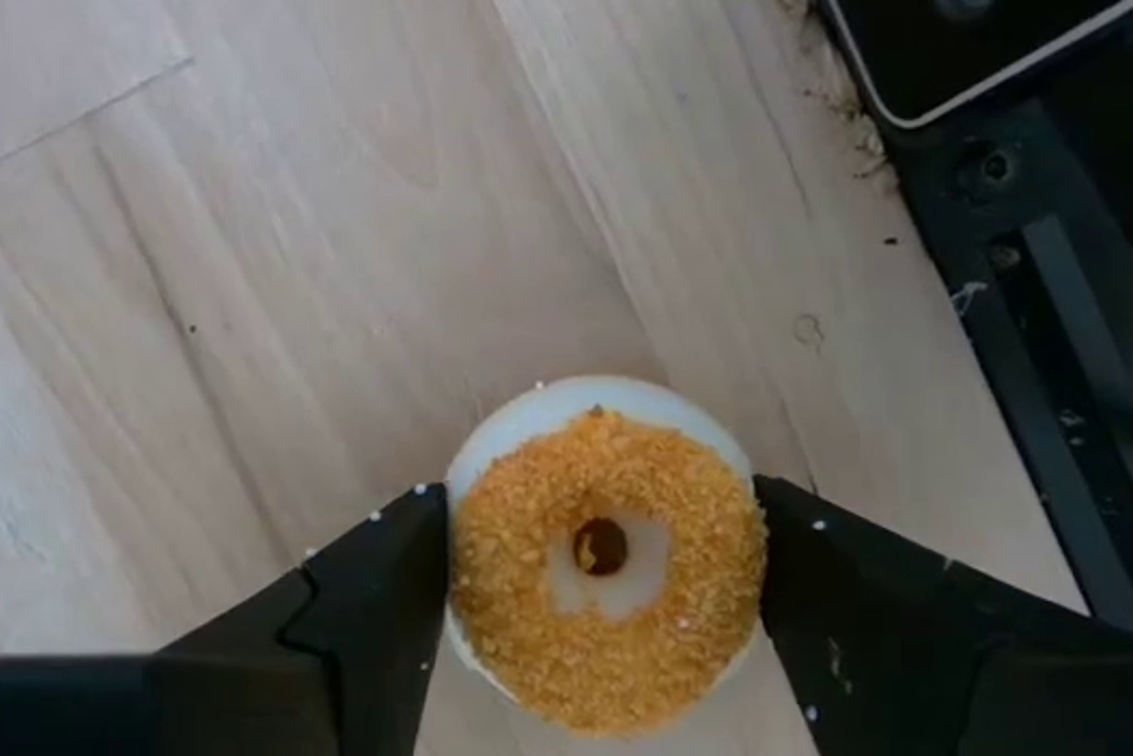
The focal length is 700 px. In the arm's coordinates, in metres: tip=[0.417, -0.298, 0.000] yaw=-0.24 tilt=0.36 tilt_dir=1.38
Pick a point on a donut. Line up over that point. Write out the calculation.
Donut: at (610, 567)
Going straight down, the gripper lands at: (591, 497)
Offset right in the picture ≈ 0.000 m
Offset up in the picture ≈ -0.006 m
Picture right, in the arm's axes = (cos(yaw), sin(yaw)) = (cos(-0.24), sin(-0.24)) = (0.971, -0.238)
Picture up, in the arm's axes = (-sin(yaw), cos(yaw)) = (0.238, 0.971)
Move = offset right × picture right + offset up × picture up = 0.000 × (0.971, -0.238) + (-0.006) × (0.238, 0.971) = (-0.001, -0.006) m
New position = tip + move = (0.417, -0.298) + (-0.001, -0.006) = (0.416, -0.304) m
Length of the move = √((-0.001)² + (-0.006)²) = 0.006 m
Lined up before the move (within 0.02 m)? 0.006 < 0.02, so yes
